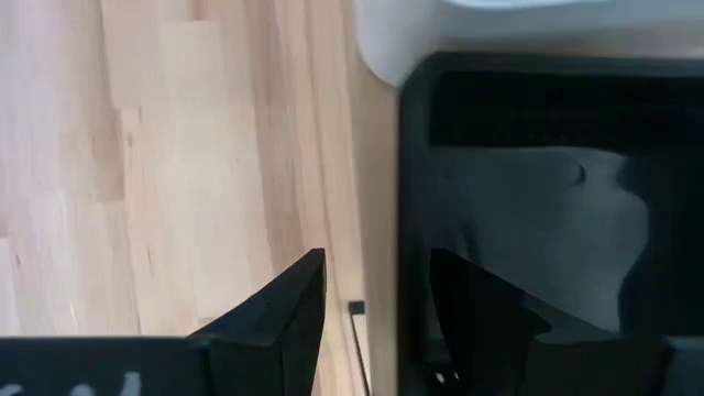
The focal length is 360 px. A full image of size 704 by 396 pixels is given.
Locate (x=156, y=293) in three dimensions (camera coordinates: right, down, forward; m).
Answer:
(-0.158, 0.076, 0.291)

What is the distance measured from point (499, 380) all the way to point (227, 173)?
0.265m

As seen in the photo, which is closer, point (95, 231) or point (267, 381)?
point (267, 381)

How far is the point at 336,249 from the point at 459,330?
21.8 cm

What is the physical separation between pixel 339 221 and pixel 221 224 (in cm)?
9.7

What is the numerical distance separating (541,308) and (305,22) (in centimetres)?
29.5

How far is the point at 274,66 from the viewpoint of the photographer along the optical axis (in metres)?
0.296

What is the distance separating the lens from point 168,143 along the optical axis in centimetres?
29.0

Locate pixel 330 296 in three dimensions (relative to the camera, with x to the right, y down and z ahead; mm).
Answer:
(-16, 81, 302)

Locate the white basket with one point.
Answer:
(495, 33)

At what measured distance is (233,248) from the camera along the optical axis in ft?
0.966

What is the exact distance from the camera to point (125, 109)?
0.288m

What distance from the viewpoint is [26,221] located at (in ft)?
0.928

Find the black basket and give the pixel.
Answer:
(528,220)

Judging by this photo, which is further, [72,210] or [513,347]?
[72,210]

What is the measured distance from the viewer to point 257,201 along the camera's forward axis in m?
0.295

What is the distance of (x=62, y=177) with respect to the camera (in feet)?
0.933

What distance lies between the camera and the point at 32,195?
0.928 feet
